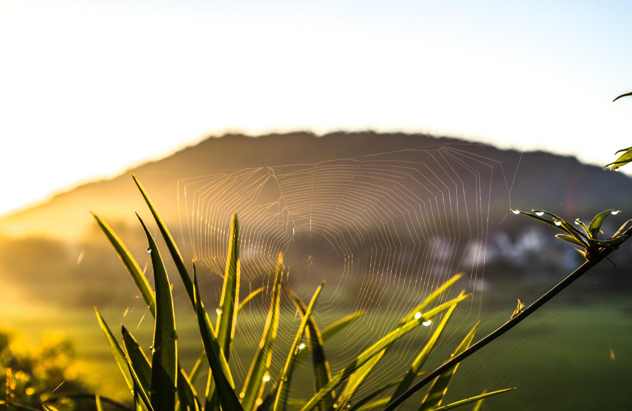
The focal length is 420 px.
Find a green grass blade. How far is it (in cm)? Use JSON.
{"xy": [377, 350], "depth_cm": 34.2}
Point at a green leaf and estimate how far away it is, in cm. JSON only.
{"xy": [374, 360], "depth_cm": 36.9}
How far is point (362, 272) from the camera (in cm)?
55.2
